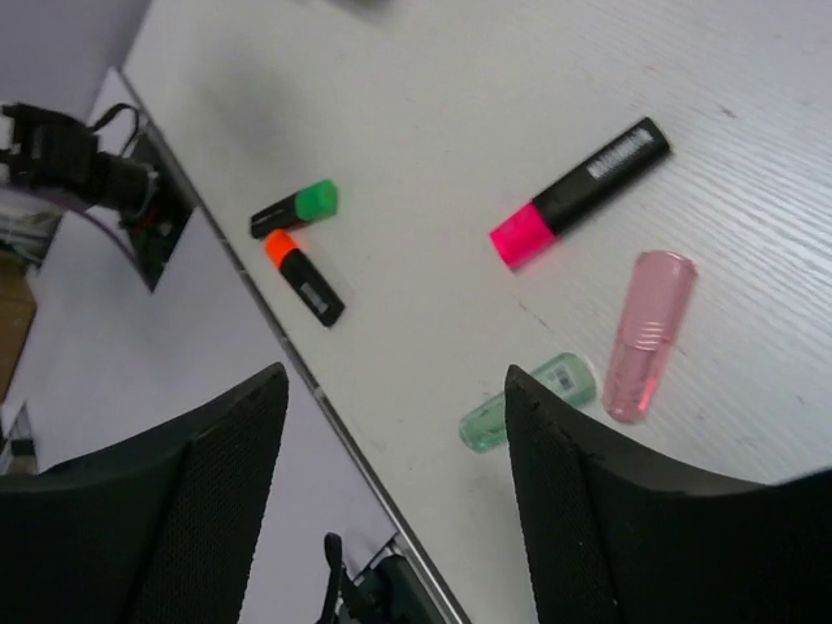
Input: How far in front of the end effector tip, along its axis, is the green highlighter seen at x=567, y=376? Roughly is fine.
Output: roughly 0.06m
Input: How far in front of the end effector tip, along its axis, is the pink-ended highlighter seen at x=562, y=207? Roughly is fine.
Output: roughly 0.14m
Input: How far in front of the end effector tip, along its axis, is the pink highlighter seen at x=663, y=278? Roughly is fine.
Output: roughly 0.09m
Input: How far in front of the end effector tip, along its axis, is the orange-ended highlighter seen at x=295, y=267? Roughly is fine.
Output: roughly 0.21m
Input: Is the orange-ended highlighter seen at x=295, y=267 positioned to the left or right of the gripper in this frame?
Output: left
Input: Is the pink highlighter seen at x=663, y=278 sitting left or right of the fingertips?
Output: right
